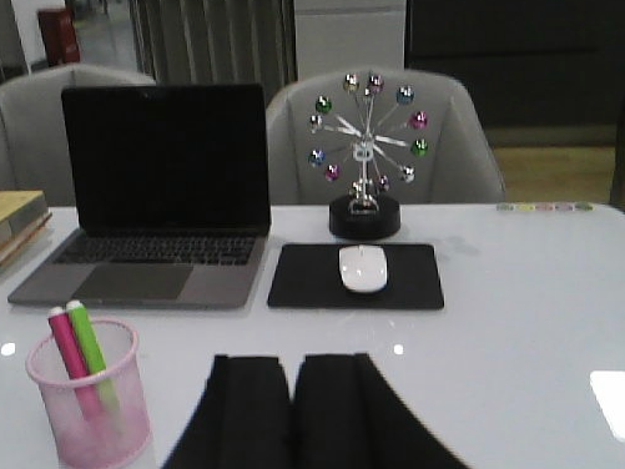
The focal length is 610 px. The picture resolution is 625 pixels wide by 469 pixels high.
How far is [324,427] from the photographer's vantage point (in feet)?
0.317

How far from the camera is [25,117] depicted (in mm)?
1255

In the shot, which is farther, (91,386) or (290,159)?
(290,159)

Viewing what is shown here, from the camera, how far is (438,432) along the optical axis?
538mm

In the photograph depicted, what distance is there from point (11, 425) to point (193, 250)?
13.48 inches

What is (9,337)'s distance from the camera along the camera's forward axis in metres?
0.692

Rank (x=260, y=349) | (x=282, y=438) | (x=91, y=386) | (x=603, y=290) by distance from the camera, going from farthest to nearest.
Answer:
(x=603, y=290) > (x=260, y=349) > (x=91, y=386) > (x=282, y=438)

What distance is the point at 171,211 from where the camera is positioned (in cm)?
90.9

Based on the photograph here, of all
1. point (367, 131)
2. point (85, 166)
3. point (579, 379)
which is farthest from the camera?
point (85, 166)

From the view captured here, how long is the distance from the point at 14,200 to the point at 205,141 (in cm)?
29.5

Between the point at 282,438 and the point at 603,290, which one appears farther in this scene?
the point at 603,290

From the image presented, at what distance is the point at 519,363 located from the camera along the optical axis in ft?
2.021

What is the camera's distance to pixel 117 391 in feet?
1.614

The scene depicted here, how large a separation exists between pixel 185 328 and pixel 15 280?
28.5 centimetres

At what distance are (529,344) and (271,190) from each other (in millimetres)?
575

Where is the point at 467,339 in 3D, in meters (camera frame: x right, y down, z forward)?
(0.161, 0.110, 0.653)

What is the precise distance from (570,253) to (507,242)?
7.8 centimetres

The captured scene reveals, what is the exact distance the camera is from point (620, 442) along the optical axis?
521 millimetres

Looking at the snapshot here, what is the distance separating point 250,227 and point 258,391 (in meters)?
0.804

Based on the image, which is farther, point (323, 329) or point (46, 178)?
point (46, 178)

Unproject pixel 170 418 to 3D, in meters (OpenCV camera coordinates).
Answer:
(-0.132, 0.170, 0.564)

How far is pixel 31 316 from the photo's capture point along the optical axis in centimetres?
73.1

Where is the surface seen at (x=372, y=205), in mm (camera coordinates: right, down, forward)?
(85, -42, 877)
